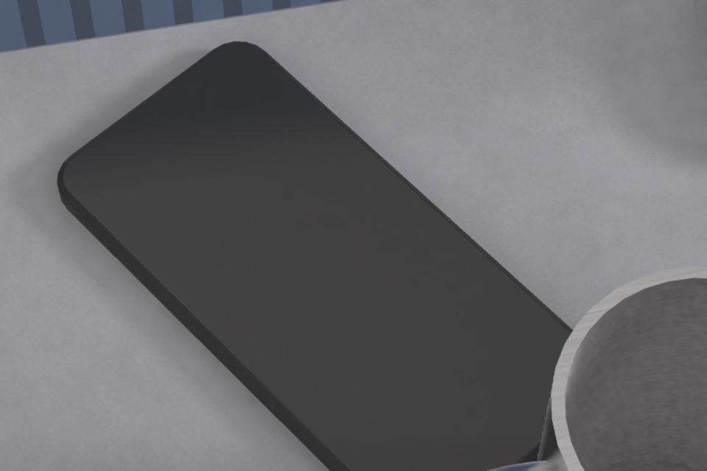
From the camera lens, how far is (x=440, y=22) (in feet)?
2.139

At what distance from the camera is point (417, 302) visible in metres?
0.595

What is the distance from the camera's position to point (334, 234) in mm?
606

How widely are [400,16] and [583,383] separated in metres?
0.178

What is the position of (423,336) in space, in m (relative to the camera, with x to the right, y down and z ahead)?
(0.019, 0.028, 0.590)

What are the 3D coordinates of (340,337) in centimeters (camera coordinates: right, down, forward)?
(-0.4, 2.8, 58.9)

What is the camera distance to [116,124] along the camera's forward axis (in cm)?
62.3

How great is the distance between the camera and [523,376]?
1.916 feet

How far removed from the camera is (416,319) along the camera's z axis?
1.943 feet

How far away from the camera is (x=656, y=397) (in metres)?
0.543

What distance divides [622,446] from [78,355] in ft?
0.494

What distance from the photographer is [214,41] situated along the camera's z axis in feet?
2.125

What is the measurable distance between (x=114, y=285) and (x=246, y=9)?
1.818 ft

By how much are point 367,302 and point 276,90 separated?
0.074 meters

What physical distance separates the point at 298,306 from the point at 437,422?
0.168 ft

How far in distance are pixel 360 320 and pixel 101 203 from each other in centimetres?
8.2

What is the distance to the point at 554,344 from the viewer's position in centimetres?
58.9

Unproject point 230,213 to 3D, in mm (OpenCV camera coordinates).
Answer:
(-34, -6, 609)

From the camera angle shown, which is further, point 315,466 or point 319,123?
point 319,123
